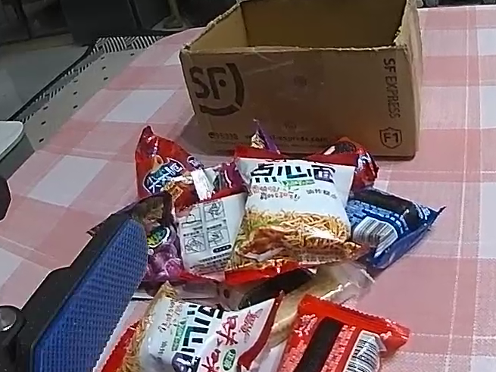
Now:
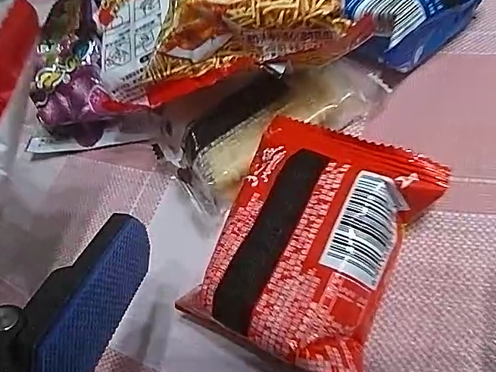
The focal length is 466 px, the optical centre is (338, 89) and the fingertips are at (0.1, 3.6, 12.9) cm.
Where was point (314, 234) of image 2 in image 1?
[337, 362]
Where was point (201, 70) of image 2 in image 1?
[262, 266]
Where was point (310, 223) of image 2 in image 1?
[335, 357]
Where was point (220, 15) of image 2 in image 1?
[279, 238]
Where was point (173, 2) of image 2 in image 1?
[248, 224]
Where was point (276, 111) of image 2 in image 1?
[304, 291]
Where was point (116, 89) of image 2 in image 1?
[193, 266]
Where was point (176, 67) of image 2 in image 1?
[247, 263]
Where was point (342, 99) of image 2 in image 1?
[345, 286]
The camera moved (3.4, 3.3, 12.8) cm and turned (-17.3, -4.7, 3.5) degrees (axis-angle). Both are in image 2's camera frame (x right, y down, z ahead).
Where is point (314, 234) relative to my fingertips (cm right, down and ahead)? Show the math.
Same point in image 1: (337, 362)
Lens distortion: large, but it has little effect on this depth
Without the rotation = (337, 362) rotated by (17.3, 4.7, -3.5) degrees = (384, 196)
Disparity in x = 384 - 314 = 70 px
Pixels from centre = 384 - 338 = 46 px
Depth = (focal length * move right - pixels from centre * move ahead) / disparity = (466 * 3.4 - 46 * 12.8) / 70 = (1584.4 - 588.8) / 70 = 995.6 / 70 = 14.2 cm
Right of the camera ~ -0.8 cm
Down from the camera ~ 4.6 cm
From the fingertips = (right, down, depth) - fingertips = (-0.8, 4.6, 14.2) - (0.1, 3.6, 12.9) = (-0.9, 1.0, 1.3) cm
Would the fingertips close on that exact spot? maybe
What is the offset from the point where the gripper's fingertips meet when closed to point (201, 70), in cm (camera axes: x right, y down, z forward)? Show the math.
Same point in image 1: (262, 266)
Lens distortion: large, but it has little effect on this depth
Without the rotation = (262, 266) rotated by (17.3, 4.7, -3.5) degrees = (311, 119)
Disparity in x = 311 - 201 = 110 px
Pixels from centre = 311 - 338 = -27 px
Depth = (focal length * move right - pixels from centre * move ahead) / disparity = (466 * 3.4 - (-27) * 12.8) / 110 = (1584.4 - (-345.6)) / 110 = 1930 / 110 = 17.5 cm
Right of the camera ~ -5.3 cm
Down from the camera ~ -0.8 cm
From the fingertips = (right, down, depth) - fingertips = (-5.3, -0.8, 17.5) - (0.1, 3.6, 12.9) = (-5.4, -4.4, 4.6) cm
Would the fingertips close on that exact spot? no
